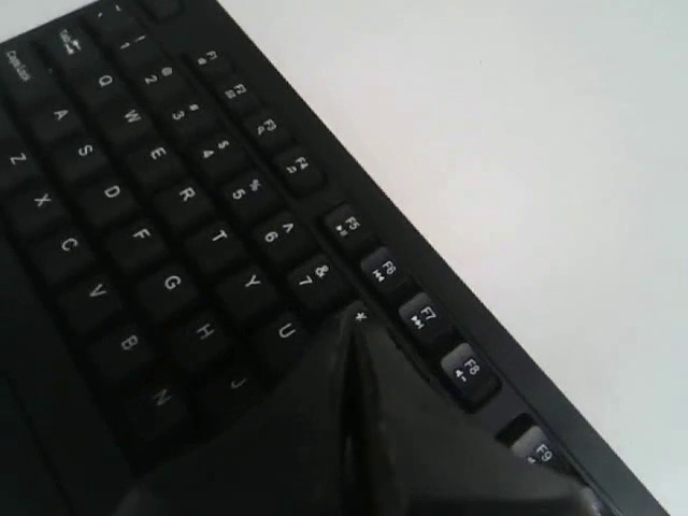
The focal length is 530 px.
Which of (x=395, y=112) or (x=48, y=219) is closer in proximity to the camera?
(x=48, y=219)

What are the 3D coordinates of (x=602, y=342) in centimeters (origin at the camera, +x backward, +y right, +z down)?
(-18.4, 8.9, 3.6)

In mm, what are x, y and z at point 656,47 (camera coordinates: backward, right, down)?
(-248, 145, -88)

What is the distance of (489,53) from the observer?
9.21 inches

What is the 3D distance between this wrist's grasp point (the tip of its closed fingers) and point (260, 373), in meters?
0.040

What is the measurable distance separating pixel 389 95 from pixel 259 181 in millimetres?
76

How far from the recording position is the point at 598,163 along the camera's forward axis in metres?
0.215

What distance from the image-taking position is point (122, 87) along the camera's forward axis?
18.9 cm

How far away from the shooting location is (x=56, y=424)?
0.143m

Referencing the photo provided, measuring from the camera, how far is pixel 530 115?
22.2 centimetres

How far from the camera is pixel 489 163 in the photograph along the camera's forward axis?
209mm

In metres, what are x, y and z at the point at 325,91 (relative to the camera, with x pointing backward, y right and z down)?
(-0.217, -0.007, -0.060)

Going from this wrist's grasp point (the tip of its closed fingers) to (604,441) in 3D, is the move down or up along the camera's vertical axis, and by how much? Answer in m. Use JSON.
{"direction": "down", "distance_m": 0.024}

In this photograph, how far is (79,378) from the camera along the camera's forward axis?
0.483 ft

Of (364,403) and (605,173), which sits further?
(605,173)

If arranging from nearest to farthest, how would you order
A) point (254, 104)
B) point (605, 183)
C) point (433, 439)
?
point (433, 439), point (254, 104), point (605, 183)

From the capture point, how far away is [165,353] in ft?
0.497

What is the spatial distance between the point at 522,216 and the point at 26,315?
0.169 m

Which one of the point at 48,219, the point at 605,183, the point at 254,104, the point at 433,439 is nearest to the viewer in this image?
the point at 433,439

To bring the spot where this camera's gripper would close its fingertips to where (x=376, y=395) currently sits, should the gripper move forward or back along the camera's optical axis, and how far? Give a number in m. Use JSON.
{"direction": "back", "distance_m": 0.038}

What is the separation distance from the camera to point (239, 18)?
230 millimetres

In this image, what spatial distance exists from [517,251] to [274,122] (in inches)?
3.92

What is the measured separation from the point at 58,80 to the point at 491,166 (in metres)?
0.164

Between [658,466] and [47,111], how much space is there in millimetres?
231

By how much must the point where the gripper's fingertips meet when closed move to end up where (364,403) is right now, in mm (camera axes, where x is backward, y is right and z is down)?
(35, 2, -7)

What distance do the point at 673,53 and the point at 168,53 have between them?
22.4 cm

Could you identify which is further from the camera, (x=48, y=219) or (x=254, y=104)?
(x=254, y=104)
